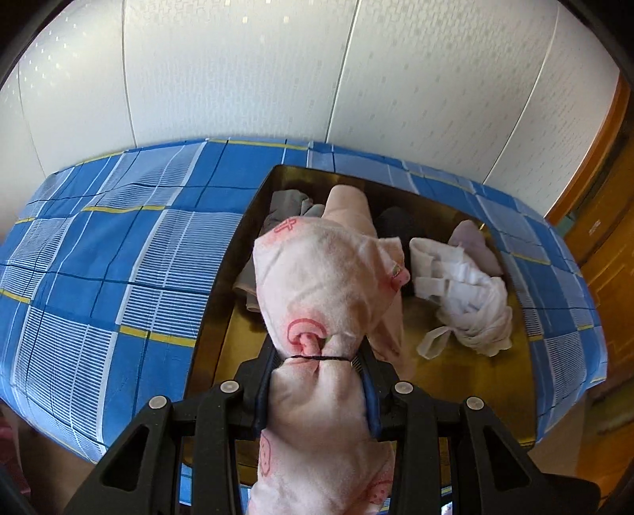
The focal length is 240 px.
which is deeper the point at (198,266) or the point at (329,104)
the point at (329,104)
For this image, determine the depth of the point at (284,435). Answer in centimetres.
7.3 centimetres
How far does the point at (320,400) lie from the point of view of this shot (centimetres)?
7.8 centimetres
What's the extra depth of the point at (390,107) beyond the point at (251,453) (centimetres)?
17.4 centimetres
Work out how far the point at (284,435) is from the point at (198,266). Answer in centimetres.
18.8 centimetres
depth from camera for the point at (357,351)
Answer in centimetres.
9.7 centimetres
